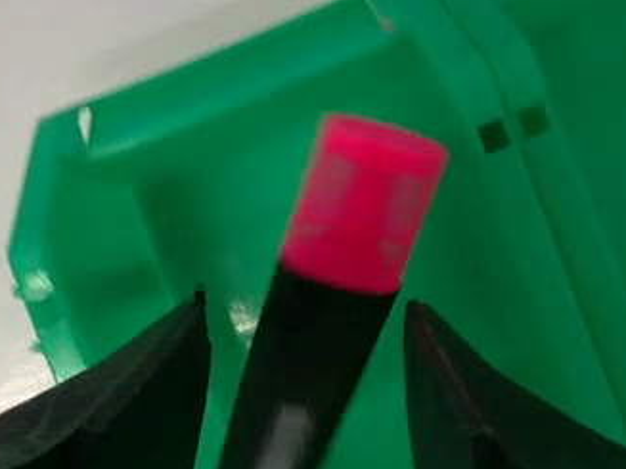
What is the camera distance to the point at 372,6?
0.20 m

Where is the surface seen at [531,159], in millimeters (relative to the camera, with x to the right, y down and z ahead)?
(48, -17, 165)

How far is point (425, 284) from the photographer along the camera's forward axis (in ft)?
0.80

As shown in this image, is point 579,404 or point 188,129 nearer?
point 579,404

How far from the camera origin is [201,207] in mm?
246

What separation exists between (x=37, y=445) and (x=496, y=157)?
117mm

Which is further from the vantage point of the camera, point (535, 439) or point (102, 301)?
point (102, 301)

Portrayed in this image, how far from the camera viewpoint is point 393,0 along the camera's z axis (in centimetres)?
19.8

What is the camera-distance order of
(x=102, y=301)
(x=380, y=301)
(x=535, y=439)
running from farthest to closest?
(x=102, y=301), (x=380, y=301), (x=535, y=439)

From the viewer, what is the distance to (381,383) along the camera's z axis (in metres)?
0.25

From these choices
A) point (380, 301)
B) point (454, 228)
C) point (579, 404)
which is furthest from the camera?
point (454, 228)

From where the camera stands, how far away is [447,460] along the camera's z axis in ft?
0.30

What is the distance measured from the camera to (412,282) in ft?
0.80

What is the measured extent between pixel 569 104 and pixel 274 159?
9.6 cm

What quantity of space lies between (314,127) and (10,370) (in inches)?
5.22

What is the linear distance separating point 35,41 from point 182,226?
8.3 centimetres

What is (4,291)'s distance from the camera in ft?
0.85

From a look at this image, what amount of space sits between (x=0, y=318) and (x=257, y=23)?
0.435 feet

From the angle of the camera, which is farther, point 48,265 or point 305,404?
point 48,265

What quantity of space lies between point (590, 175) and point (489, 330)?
0.06 metres

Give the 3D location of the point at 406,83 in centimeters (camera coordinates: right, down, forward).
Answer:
(2.9, -4.7, 23.3)

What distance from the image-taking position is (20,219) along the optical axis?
0.609 feet

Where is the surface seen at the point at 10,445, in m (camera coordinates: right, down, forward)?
(-0.032, 0.022, 0.080)
